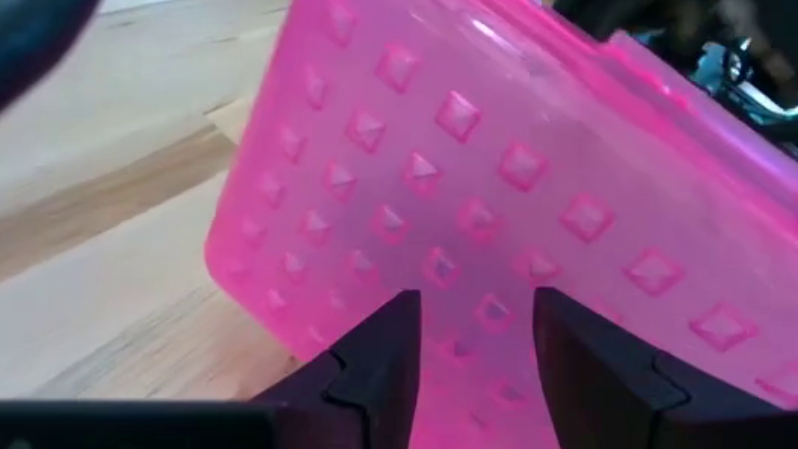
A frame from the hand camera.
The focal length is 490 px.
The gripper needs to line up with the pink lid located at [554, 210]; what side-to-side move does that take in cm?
It comes to 2.0 cm right.
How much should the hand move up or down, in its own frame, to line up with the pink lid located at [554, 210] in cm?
Roughly 1.7 cm up.
